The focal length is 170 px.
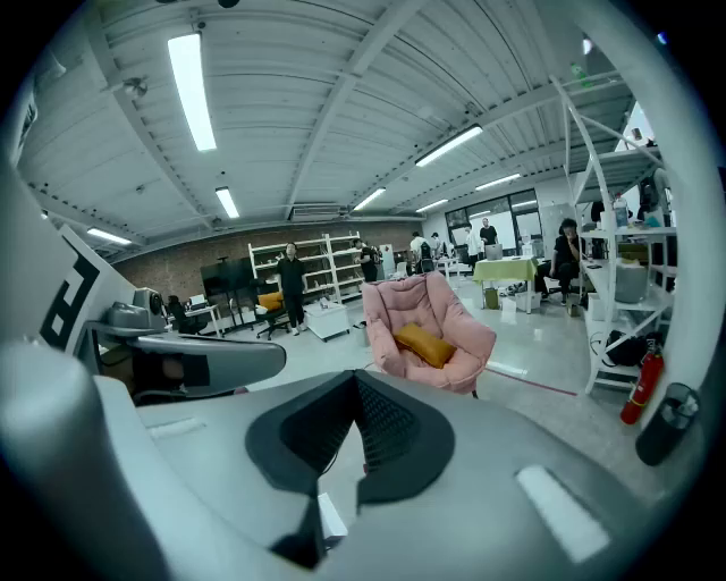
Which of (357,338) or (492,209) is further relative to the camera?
(492,209)

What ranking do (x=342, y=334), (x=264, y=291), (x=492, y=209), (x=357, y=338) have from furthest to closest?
1. (x=492, y=209)
2. (x=264, y=291)
3. (x=342, y=334)
4. (x=357, y=338)

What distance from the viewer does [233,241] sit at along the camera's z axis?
147.24 inches

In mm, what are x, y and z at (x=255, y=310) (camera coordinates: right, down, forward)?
(-1927, 435, 2829)

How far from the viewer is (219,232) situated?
3.522 metres

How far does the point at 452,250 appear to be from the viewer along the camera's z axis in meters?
4.700

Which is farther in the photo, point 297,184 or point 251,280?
point 251,280

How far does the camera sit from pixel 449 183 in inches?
155.49

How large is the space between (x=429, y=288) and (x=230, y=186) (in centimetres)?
350.0

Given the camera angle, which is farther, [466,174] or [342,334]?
[466,174]

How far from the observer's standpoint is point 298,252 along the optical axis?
440.5cm

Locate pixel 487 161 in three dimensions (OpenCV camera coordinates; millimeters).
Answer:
(2835, -2813, 2814)

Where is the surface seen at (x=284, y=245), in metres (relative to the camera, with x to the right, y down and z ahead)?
(-1.883, -1.001, 3.918)

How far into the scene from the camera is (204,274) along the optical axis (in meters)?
3.115

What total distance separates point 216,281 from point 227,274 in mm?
331

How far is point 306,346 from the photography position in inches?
91.58

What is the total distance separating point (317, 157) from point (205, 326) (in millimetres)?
3789

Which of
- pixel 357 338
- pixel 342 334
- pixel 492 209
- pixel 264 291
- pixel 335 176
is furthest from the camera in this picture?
pixel 492 209

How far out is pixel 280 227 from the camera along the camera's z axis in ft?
14.178

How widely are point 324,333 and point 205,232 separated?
4.110 meters

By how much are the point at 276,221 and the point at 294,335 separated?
3.171m

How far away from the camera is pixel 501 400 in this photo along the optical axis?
837mm

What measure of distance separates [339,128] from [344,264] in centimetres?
336.9
